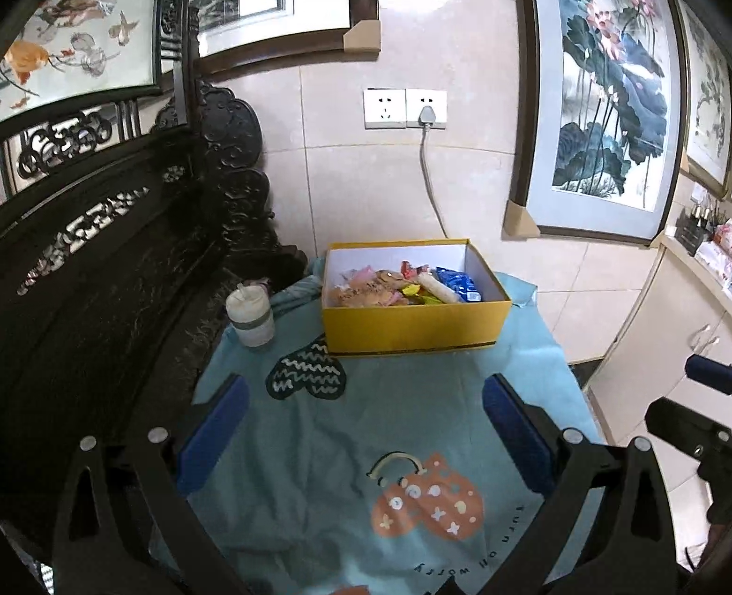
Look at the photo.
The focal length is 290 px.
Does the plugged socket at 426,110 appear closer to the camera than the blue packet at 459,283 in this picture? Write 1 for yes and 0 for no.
1
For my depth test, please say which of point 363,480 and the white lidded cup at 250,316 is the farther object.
The white lidded cup at 250,316.
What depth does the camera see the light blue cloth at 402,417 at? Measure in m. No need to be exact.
0.43 m.
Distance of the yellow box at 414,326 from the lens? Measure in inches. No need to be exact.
19 in.
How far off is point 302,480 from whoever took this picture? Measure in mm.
344 mm.
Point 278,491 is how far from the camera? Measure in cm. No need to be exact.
33 cm.
